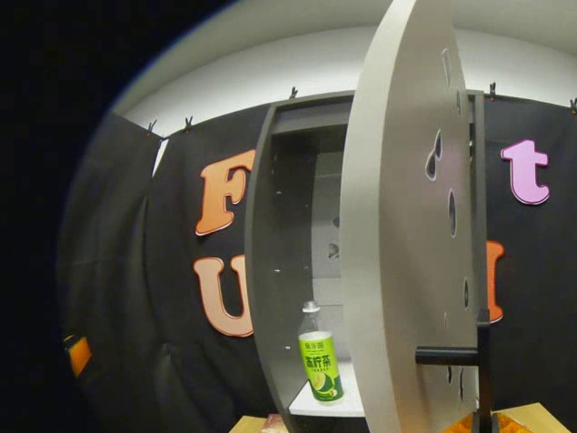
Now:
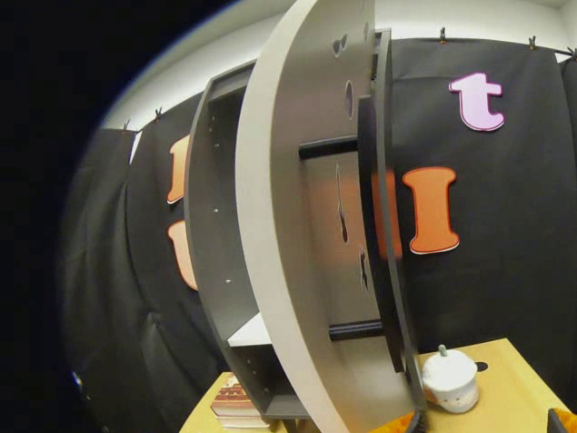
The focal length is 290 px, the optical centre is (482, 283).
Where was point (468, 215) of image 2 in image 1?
[512, 289]
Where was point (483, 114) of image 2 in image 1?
[531, 186]
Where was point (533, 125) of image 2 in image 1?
[575, 199]
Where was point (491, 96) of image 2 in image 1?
[538, 167]
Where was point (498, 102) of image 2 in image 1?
[544, 173]
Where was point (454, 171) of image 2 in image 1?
[502, 245]
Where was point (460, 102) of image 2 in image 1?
[510, 172]
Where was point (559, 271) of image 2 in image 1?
out of view
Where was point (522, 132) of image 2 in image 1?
[564, 206]
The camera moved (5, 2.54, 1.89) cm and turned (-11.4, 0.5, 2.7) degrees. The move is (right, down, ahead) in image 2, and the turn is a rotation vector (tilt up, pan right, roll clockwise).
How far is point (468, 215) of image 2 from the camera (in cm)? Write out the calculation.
Same point in image 1: (512, 289)
Lens distortion: too large to triangulate
Depth ≈ 33.5 cm
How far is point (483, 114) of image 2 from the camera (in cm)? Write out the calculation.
Same point in image 1: (531, 186)
Lens distortion: too large to triangulate
Depth ≈ 30.4 cm
